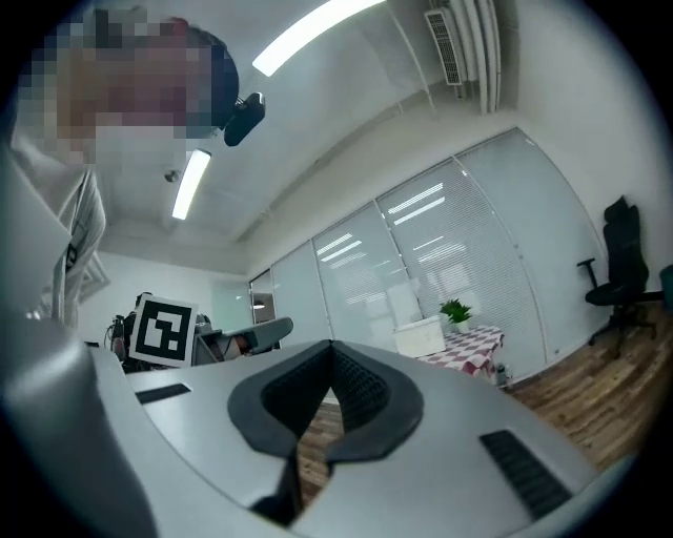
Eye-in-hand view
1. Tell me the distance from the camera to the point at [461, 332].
about 1.05 metres
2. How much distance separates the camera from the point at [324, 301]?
about 2.09 metres
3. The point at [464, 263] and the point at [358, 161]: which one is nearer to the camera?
the point at [464, 263]
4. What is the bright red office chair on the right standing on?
The chair is black, and it's on a wooden floor.
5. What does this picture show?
A fisheye view over a gripper's jaws in an office-like room with frosted glass panels, a wooden floor, a person with a blurred face and a black-and-white square marker.
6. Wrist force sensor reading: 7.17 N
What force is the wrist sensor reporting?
7.17 N
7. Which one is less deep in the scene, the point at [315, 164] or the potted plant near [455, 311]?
the potted plant near [455, 311]
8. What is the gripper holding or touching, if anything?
The gripper's jaws are empty and don't appear to be touching anything.
